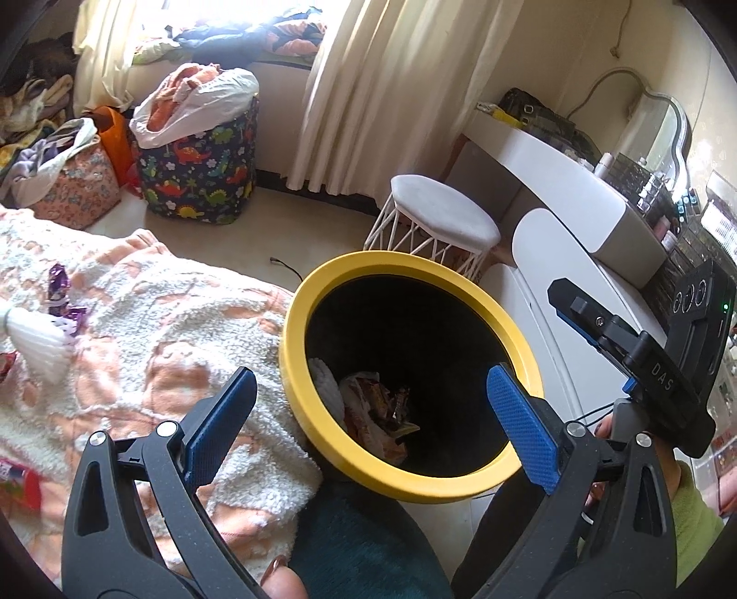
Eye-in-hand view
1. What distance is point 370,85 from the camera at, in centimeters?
89.7
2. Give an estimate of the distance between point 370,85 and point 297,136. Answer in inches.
15.2
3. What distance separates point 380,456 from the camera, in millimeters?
353
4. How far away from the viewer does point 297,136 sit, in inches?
42.1
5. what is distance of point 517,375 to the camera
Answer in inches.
11.1
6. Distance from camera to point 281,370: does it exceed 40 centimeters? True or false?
false
